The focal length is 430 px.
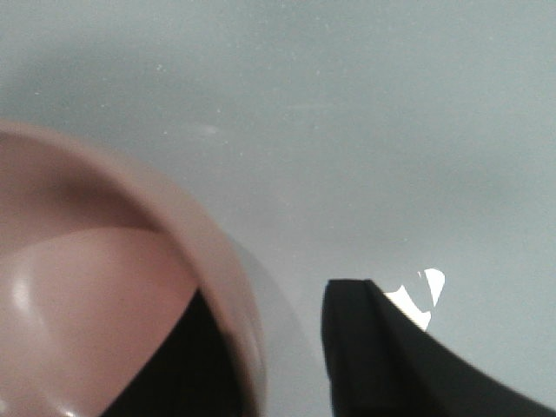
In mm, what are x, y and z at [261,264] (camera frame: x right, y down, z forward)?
(-5, 26, 166)

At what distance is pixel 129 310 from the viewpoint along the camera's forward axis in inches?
6.30

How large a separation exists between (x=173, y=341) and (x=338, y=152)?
3.64 inches

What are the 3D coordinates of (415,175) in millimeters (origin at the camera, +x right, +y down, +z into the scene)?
(50, -8, 153)

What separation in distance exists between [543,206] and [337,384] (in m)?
0.109

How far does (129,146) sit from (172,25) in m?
0.048

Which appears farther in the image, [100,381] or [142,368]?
[100,381]

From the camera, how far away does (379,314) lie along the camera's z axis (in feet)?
0.303

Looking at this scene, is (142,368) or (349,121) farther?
(349,121)

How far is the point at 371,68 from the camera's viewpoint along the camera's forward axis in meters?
0.148

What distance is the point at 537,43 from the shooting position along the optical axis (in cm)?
14.0

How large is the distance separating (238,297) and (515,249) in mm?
101

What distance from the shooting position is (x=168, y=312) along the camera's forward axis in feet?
0.522

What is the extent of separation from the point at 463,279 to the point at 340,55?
0.301 feet

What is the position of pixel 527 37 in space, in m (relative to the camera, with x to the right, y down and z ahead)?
(0.082, -0.052, 0.140)

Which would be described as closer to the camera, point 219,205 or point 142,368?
point 142,368

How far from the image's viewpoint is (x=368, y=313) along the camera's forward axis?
0.097 meters

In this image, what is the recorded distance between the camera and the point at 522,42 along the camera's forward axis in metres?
0.140

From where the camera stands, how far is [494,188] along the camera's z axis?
151 mm

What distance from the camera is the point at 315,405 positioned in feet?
0.556

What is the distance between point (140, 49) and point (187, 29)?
0.020 metres
